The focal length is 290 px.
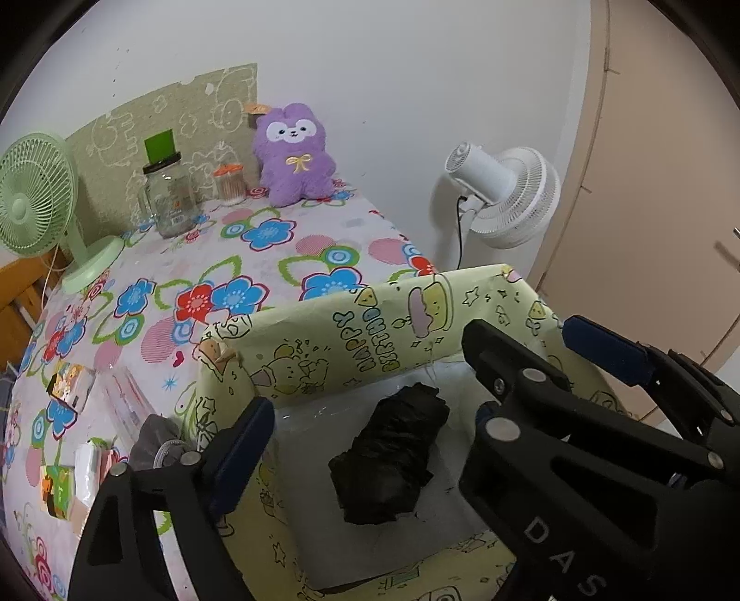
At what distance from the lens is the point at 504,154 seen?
0.583 metres

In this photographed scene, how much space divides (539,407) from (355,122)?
65.1 centimetres

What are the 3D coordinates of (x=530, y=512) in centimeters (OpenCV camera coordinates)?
(2.9, 3.5, 3.8)

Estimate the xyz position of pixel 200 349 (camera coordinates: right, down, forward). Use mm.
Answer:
(-82, 13, 117)

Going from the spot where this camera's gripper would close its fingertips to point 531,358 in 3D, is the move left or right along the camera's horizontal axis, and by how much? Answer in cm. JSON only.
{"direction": "right", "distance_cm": 5.0}

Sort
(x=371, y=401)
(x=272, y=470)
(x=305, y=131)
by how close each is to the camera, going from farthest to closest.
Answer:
(x=305, y=131)
(x=371, y=401)
(x=272, y=470)

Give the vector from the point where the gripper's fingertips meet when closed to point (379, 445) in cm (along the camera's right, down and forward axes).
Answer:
(0.4, 3.7, 2.6)

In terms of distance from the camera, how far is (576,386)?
0.130 metres

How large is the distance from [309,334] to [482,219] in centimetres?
61.9

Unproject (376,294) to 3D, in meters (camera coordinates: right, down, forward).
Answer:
(0.002, -0.015, 0.152)

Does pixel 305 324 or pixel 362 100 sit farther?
pixel 362 100

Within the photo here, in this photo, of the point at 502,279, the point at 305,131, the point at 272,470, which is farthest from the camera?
the point at 305,131

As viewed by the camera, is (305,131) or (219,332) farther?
(305,131)

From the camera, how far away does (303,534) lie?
0.441ft

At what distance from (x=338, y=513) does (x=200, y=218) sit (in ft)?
1.696

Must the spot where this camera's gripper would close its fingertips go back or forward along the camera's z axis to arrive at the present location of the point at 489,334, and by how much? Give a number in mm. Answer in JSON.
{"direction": "back", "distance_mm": 33}

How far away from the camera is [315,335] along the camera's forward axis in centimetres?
15.2

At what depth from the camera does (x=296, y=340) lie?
0.150 meters

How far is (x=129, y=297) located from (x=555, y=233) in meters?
1.316

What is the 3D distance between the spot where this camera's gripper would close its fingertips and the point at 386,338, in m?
0.051

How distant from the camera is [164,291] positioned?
0.962 ft

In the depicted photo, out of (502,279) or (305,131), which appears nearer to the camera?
(502,279)

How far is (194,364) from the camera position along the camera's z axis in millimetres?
227

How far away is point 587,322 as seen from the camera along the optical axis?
114 millimetres

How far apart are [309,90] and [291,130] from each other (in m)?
0.134

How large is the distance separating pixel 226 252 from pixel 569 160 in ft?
3.795

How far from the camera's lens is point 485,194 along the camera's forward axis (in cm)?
58.0
